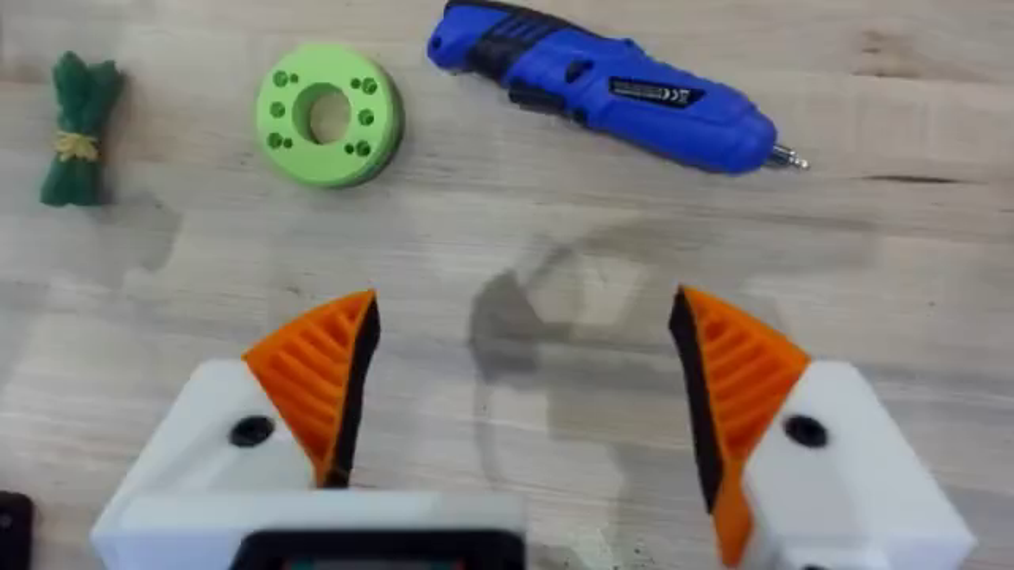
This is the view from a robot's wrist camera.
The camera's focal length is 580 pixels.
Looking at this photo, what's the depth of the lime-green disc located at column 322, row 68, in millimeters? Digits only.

356

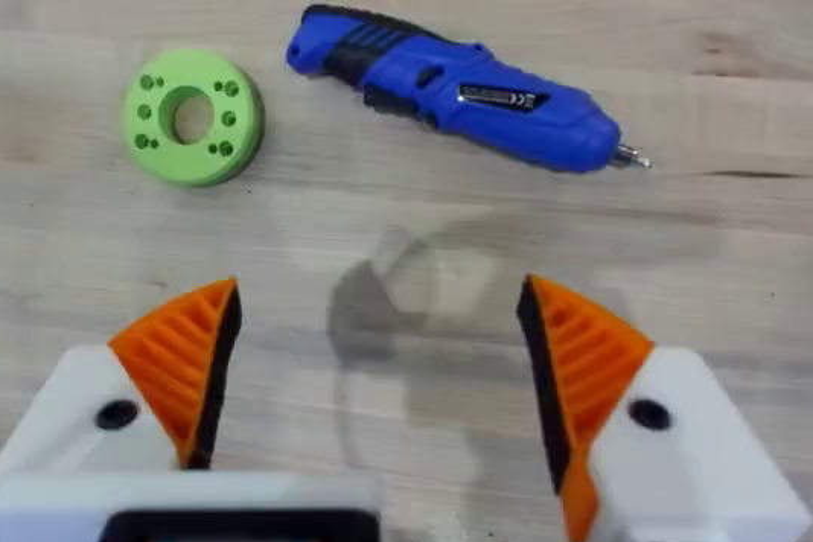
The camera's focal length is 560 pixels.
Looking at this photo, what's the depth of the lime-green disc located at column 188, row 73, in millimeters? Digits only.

359

